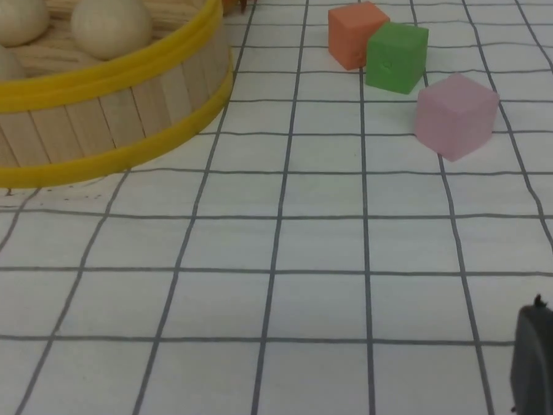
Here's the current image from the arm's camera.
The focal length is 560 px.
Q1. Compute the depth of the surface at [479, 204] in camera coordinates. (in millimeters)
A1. About 311 mm.

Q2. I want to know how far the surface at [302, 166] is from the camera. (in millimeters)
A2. About 350 mm.

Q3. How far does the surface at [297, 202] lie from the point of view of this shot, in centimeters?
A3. About 33 cm.

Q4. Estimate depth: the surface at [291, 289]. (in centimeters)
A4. About 28 cm.

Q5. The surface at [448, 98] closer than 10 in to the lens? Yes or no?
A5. No.

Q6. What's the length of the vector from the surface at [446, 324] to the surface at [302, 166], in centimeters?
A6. About 14 cm.

